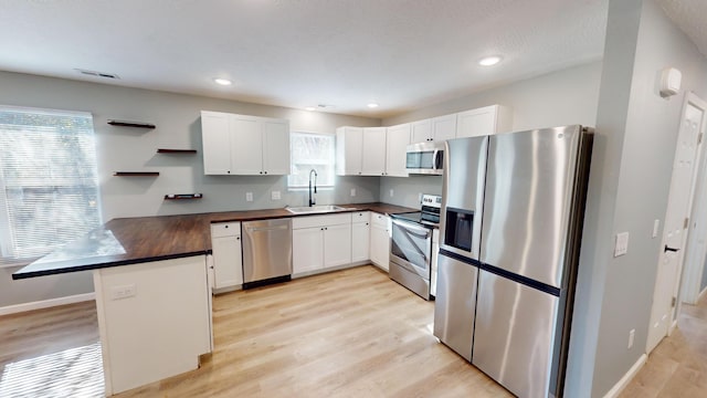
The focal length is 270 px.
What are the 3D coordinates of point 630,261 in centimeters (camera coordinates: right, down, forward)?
(178, 40, 171)

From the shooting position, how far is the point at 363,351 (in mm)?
2301

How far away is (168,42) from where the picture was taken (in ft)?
6.63

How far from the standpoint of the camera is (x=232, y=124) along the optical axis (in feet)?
11.4

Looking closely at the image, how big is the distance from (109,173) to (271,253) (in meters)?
2.09

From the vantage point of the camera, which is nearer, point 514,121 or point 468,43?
point 468,43

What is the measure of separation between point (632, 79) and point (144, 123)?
4.42 metres

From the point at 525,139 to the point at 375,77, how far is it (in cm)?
163

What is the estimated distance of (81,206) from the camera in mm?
3035

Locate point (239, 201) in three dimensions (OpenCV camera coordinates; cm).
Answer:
(-166, 4, 385)

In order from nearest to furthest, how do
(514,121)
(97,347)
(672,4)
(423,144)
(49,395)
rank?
(672,4), (49,395), (97,347), (514,121), (423,144)

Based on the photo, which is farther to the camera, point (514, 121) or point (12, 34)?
point (514, 121)

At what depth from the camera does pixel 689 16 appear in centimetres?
156

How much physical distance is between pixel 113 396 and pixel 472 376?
101 inches

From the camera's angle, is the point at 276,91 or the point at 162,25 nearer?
the point at 162,25

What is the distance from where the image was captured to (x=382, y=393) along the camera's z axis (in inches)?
73.7

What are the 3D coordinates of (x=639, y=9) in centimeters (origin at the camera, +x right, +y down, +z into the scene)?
(147, -98, 137)

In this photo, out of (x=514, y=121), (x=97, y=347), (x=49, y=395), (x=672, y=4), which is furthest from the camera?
(x=514, y=121)

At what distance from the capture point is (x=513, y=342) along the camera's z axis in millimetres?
1835

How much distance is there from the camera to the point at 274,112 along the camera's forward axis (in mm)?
3967

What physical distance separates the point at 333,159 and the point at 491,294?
10.6 feet

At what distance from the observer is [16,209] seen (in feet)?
9.18

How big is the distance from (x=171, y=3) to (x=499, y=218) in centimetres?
247
